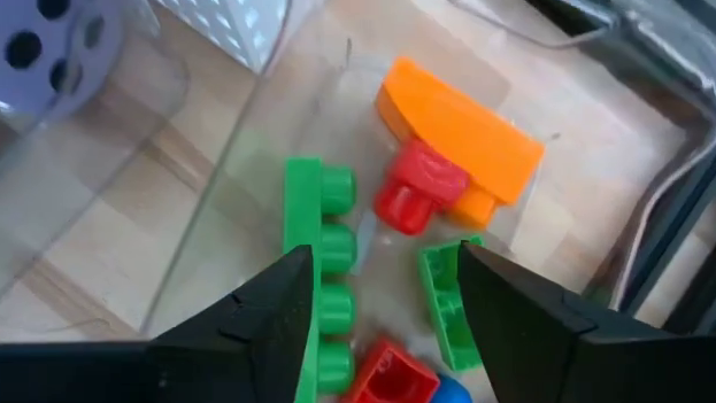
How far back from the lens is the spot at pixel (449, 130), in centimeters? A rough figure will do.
21
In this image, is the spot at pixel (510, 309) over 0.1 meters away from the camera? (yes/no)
No.
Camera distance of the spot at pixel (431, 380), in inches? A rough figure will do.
8
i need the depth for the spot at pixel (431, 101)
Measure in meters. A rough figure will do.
0.21
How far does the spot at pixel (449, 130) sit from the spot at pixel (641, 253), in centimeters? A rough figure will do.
14
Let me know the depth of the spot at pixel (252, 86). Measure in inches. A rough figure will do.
9
